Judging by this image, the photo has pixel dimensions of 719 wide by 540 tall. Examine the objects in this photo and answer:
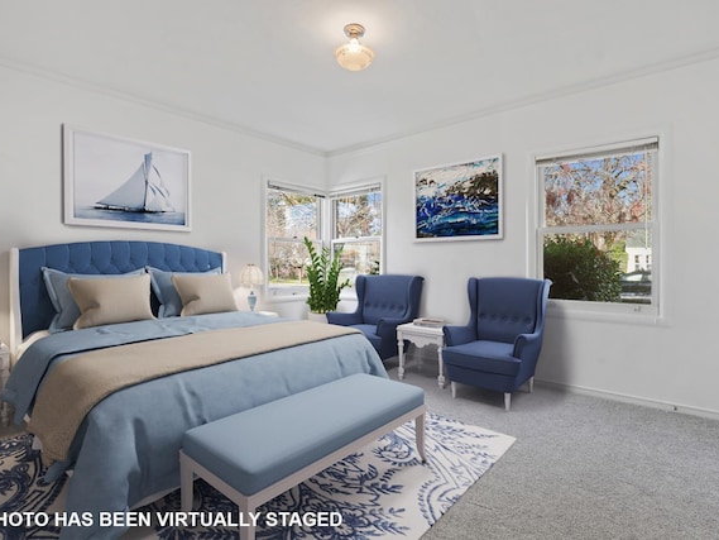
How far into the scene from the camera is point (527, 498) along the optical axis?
1995 mm

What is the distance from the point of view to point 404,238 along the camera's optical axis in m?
4.83

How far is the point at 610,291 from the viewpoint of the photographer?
3.48 metres

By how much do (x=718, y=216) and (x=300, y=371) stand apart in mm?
3222

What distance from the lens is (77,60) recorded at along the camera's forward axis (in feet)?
10.3

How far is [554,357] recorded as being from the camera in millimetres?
3676

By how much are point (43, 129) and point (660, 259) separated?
512cm

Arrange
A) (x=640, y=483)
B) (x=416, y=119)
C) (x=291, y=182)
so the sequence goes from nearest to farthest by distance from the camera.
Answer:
(x=640, y=483) → (x=416, y=119) → (x=291, y=182)

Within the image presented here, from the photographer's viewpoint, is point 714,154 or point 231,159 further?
point 231,159

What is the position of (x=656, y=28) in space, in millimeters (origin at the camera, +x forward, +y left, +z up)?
(2586, -1976, 1604)

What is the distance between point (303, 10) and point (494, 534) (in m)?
3.00

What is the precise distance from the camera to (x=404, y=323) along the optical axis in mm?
4391

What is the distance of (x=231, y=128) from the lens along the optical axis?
455 centimetres

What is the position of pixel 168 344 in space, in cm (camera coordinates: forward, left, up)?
(245, 115, -45)

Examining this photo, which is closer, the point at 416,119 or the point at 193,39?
the point at 193,39

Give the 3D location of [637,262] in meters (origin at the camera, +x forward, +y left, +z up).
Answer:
(3.34, -2.38, 0.07)

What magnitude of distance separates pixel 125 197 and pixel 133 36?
150 cm

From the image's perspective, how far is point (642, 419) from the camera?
116 inches

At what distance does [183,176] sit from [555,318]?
12.9 ft

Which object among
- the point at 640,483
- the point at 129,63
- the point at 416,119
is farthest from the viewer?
the point at 416,119

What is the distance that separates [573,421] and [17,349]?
415 cm

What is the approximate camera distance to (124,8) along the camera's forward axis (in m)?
2.49

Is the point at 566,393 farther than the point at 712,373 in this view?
Yes
